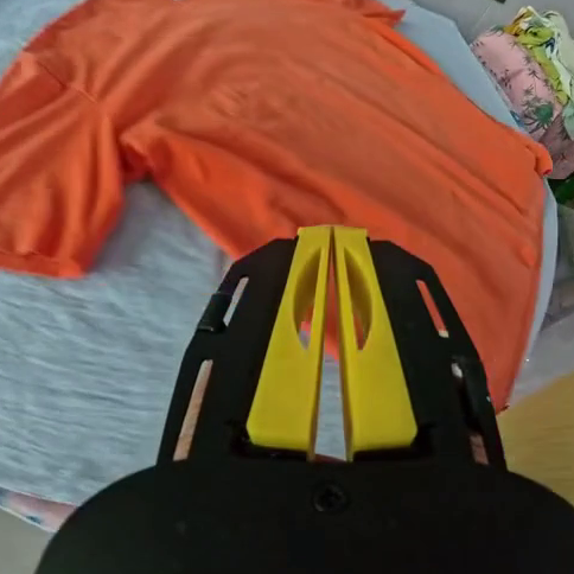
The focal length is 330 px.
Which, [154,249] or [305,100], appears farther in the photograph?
[305,100]

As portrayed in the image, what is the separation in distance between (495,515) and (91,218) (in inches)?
14.49

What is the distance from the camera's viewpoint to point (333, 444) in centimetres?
30.6

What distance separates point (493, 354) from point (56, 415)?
0.491 m

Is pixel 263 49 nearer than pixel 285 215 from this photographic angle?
No

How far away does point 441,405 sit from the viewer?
0.218ft

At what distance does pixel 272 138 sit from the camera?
400mm

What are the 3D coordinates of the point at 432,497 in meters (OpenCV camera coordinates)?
(0.024, 0.037, 0.049)

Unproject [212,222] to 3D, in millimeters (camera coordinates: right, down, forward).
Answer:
(-81, -68, 354)

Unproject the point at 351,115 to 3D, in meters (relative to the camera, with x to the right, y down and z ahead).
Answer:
(0.099, -0.271, 0.480)

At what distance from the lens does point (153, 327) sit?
1.009ft

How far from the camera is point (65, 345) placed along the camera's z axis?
27.9 cm

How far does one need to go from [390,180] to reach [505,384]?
32.4cm

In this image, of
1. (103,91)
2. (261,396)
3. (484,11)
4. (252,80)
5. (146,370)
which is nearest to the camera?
(261,396)

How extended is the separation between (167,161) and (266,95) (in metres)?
0.205

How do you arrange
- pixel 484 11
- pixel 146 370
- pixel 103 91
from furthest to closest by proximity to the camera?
pixel 484 11, pixel 103 91, pixel 146 370

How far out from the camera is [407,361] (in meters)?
0.076

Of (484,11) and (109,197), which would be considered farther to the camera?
(484,11)

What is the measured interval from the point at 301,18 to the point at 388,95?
27.8 centimetres

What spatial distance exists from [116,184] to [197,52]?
11.59 inches

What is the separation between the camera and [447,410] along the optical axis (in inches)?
2.57

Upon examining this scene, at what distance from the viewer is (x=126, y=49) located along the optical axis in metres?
0.408

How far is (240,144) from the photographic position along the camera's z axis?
0.374m
